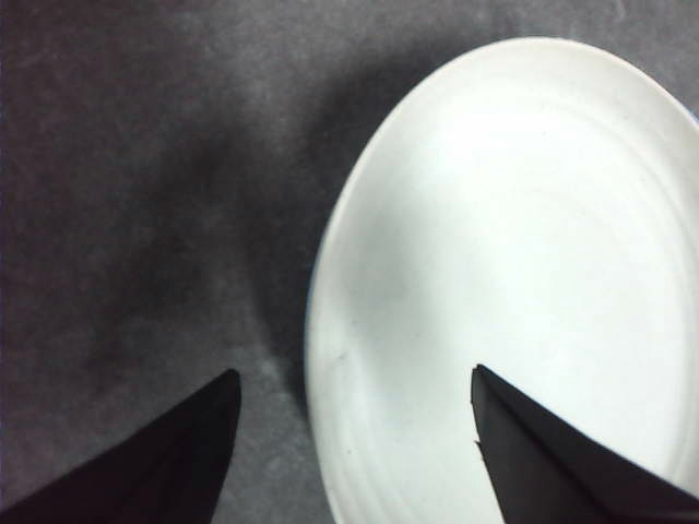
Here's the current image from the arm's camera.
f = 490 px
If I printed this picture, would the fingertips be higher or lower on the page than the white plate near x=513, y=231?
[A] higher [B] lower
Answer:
B
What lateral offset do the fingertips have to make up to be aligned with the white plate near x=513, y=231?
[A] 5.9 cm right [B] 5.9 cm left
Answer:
A
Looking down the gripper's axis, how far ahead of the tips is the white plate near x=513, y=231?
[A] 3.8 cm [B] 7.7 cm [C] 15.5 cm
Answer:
B
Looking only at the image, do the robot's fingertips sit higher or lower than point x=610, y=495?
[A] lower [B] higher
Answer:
B
